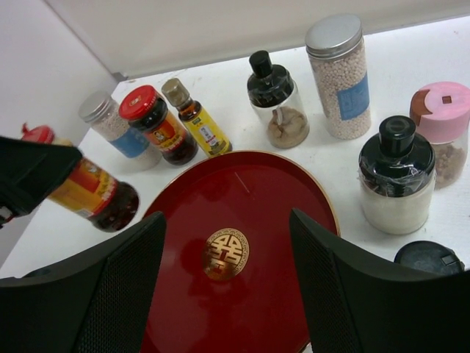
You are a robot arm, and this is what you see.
Need the left-right offset of the round dark red tray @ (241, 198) wrt the fingertips.
right 1.4 cm
Robot, how far forward along the tool axis is the round dark red tray from your fingertips?
16.6 cm
how far sideways is the black-capped bottle @ (278, 99) from the tool tip
right 5.9 cm
From the jaws, how far left or right is the silver-white cylinder @ (113, 133)?
left 19.4 cm
How far ahead of the fingertips, in the direction they point, is the slim yellow-labelled bottle @ (195, 113)?
24.5 cm
How distant is the pink-capped jar @ (440, 129) from the gripper fingertips?
22.1 cm
Relative to my gripper, is the black-capped white jar @ (397, 179) on the left or the right?
right
Estimate the straight-line distance from the gripper tips to the taller silver-capped cylinder @ (339, 76).
24.0 cm
